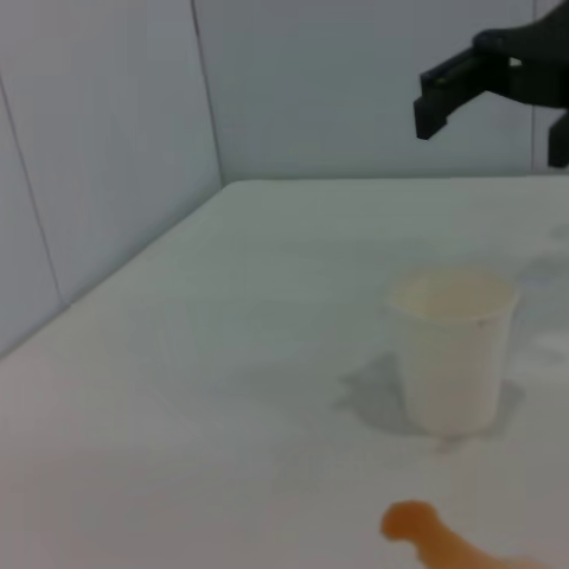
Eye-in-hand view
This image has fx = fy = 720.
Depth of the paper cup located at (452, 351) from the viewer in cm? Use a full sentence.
The range from the camera to the paper cup located at (452, 351) is 37.9 cm.
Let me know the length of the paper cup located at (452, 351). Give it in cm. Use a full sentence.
The longest side of the paper cup located at (452, 351) is approximately 9.7 cm.
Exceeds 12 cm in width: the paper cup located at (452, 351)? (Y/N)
N.
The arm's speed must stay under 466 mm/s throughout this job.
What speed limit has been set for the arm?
466 mm/s
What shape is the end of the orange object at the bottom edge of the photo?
Rounded, like a knob
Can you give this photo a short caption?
White cup on a pale tabletop
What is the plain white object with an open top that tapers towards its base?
A cup
